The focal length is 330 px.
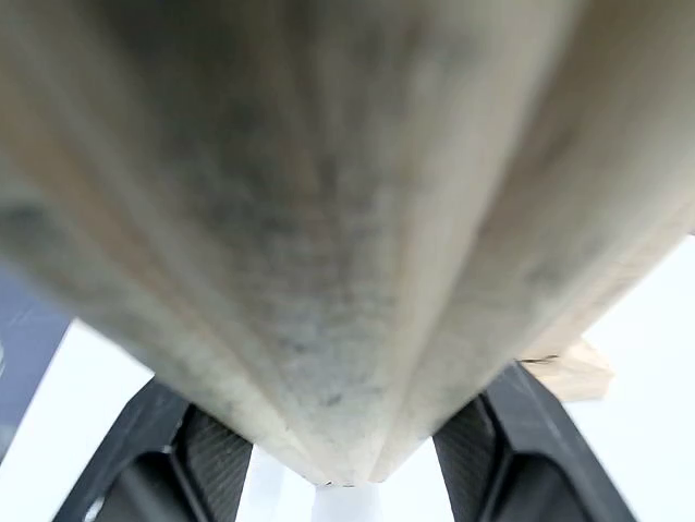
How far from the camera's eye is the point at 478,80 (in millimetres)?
32

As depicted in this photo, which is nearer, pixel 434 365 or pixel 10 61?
pixel 10 61

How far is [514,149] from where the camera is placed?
35mm

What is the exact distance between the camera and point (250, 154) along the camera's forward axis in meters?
0.034

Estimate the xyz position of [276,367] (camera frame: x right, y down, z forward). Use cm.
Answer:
(-1.2, 1.8, 5.3)

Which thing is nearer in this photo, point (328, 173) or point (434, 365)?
point (328, 173)

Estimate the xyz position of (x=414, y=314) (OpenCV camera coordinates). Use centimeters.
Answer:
(1.0, 0.8, 4.7)

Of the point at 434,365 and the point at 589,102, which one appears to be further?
the point at 434,365

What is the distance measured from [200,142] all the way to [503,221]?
34 mm

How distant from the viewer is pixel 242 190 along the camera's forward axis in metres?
0.036

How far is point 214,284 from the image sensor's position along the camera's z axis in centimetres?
4.3

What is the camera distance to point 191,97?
3.2 cm

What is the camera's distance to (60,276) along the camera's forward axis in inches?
1.57

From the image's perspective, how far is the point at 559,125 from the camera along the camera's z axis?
1.35 inches

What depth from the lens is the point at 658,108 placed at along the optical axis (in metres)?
0.033

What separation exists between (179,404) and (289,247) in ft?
0.136

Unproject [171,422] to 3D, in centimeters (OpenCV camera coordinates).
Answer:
(-3.1, 2.8, 5.6)

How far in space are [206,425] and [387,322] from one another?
0.041m
